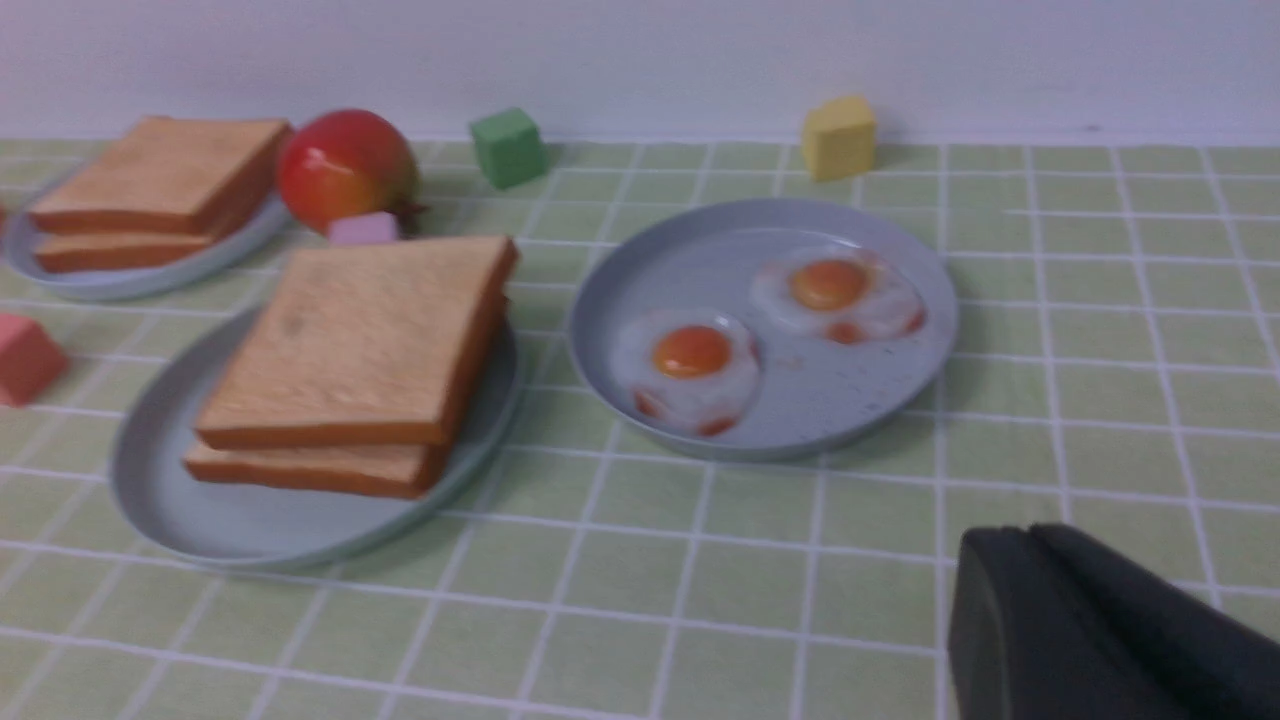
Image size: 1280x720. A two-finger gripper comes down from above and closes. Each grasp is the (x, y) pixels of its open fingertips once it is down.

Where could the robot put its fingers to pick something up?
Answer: [[469, 175], [550, 146]]

